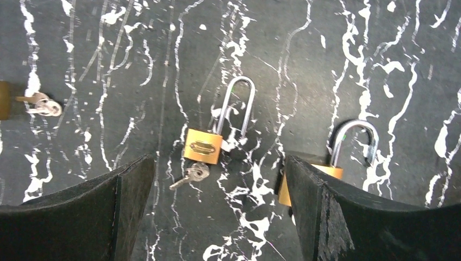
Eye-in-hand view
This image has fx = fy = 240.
Vertical direction of the brass padlock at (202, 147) from the steel shackle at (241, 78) in the frame: down
Decreasing the gripper's distance from the silver key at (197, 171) requires a lateral move to the left.
For the silver key versus the steel shackle in the camera frame, the vertical direction is down.
Horizontally, the gripper falls on this side of the steel shackle in the photo: left
